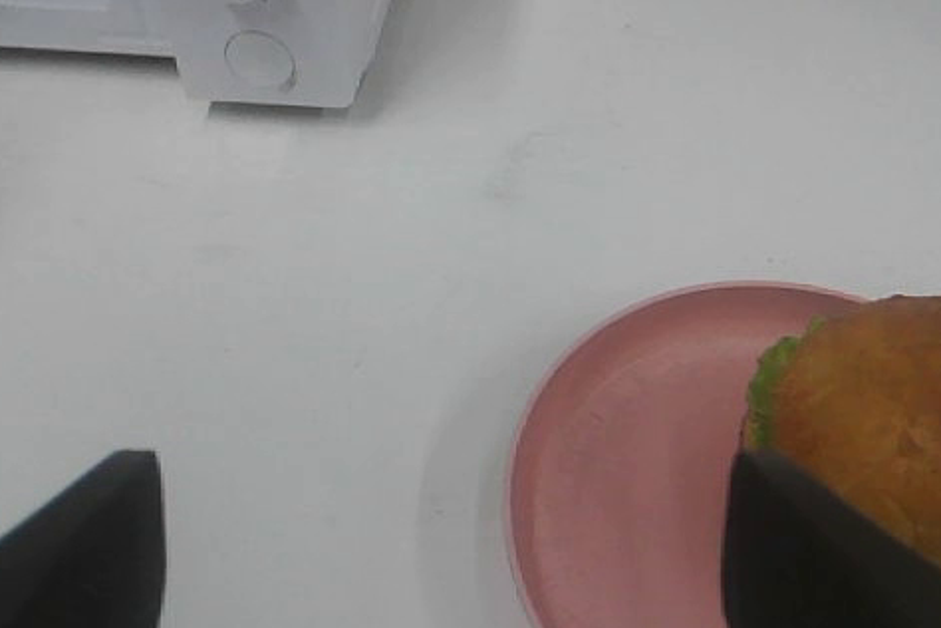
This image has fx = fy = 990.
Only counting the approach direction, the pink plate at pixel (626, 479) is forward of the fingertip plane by 22.3 cm.
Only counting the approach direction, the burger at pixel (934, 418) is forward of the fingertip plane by 13.2 cm.
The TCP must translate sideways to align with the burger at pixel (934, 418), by 13.3 cm to the right.
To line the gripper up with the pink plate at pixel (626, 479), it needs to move 7.3 cm to the right.
